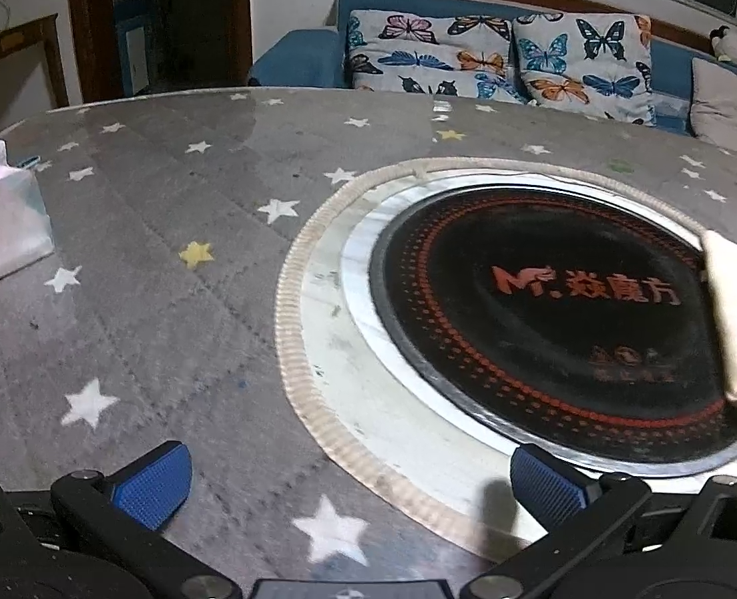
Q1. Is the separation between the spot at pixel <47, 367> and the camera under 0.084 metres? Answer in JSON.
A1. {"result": false}

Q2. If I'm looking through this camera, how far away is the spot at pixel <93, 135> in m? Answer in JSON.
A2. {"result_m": 0.423}

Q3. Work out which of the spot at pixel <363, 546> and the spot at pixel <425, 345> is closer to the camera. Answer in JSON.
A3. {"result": "spot at pixel <363, 546>"}

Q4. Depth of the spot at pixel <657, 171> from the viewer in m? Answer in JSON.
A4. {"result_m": 0.396}

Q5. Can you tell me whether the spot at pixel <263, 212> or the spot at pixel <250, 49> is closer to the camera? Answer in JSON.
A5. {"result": "spot at pixel <263, 212>"}

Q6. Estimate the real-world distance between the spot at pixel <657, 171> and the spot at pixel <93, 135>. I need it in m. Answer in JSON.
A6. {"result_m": 0.544}

